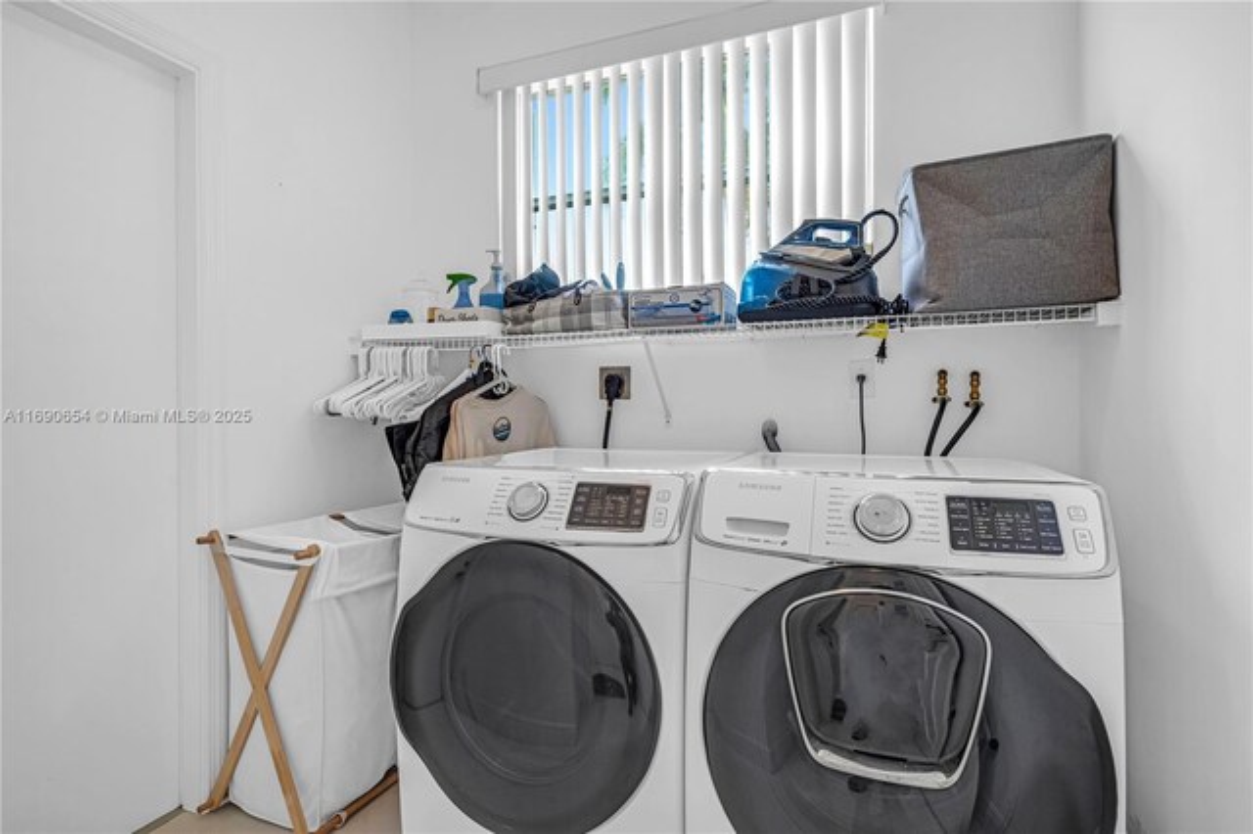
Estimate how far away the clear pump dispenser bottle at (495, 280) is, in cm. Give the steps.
Opposite edges: (493, 249), (492, 309)
Physical span across the view ≈ 21.2 cm
Span in the image = √((493 - 492)² + (309 - 249)²) = 60 px
Focal length ≈ 610 px
Depth = focal length × physical span / span in the image = 610 × 21.2 / 60 = 215.5 cm
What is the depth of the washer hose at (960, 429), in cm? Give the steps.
Opposite edges: (981, 401), (942, 457)
Physical span across the view ≈ 19.0 cm
Span in the image = √((981 - 942)² + (457 - 401)²) = 68 px
Depth = focal length × physical span / span in the image = 610 × 19.0 / 68 = 170.4 cm
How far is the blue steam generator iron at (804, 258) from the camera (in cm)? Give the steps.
Opposite edges: (739, 282), (864, 232)
Physical span across the view ≈ 35.7 cm
Span in the image = √((864 - 739)² + (282 - 232)²) = 135 px
Depth = focal length × physical span / span in the image = 610 × 35.7 / 135 = 161.3 cm
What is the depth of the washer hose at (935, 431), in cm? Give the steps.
Opposite edges: (944, 397), (925, 457)
Physical span across the view ≈ 17.6 cm
Span in the image = √((944 - 925)² + (457 - 397)²) = 63 px
Depth = focal length × physical span / span in the image = 610 × 17.6 / 63 = 170.4 cm
